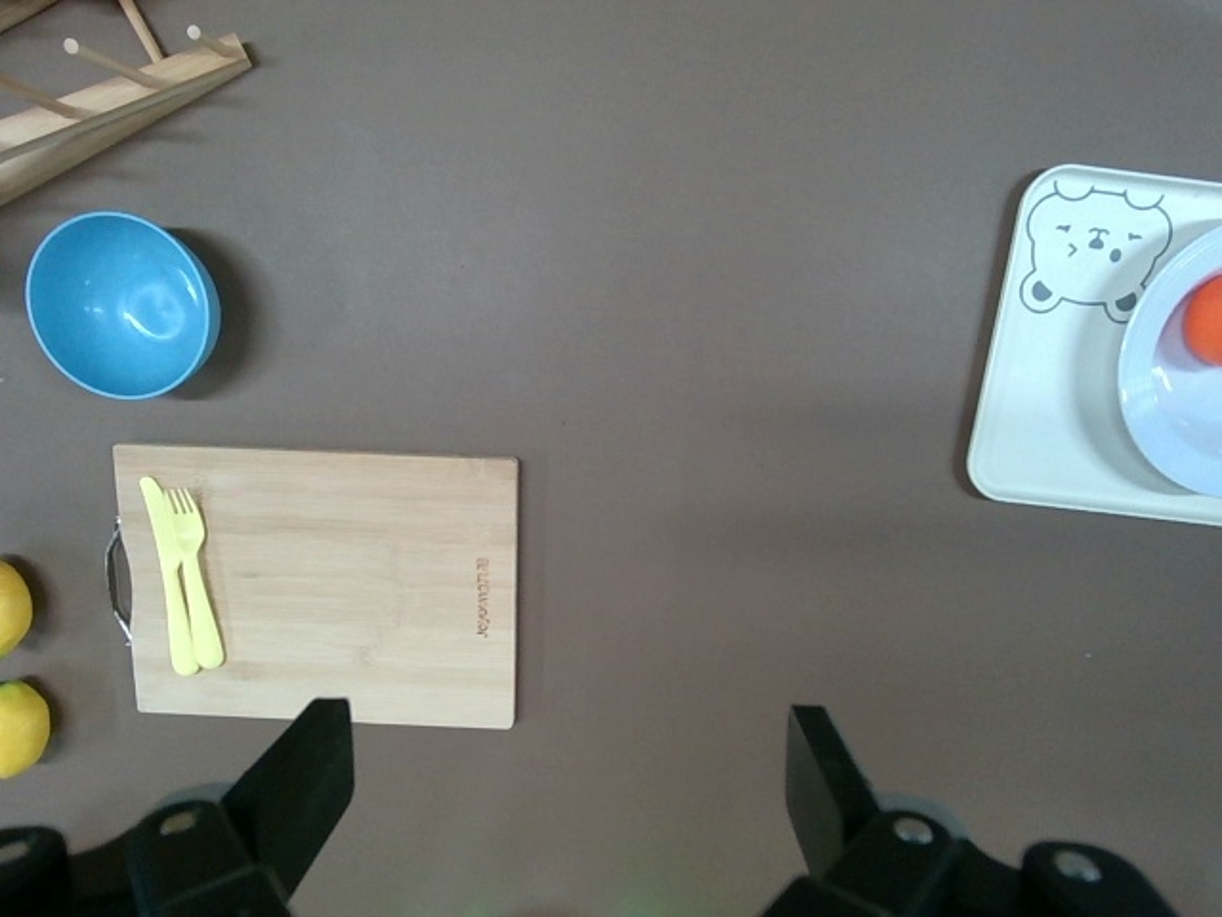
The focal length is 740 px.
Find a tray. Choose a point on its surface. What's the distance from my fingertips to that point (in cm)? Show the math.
Where the fingertips would meet: at (570, 746), depth: about 16.4 cm
Tray: at (1096, 230), depth: about 57.8 cm
Forward = object depth - fingertip depth = 57.8 - 16.4 = 41.4 cm
Right of the fingertips: about 38.8 cm
Down from the fingertips: about -24.9 cm
Straight-line distance = sqrt(forward^2 + right^2 + down^2) = sqrt(41.4^2 + 38.8^2 + (-24.9)^2) = 62.0 cm
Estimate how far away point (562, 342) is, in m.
0.60
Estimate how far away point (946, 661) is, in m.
0.65
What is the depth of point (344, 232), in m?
0.58
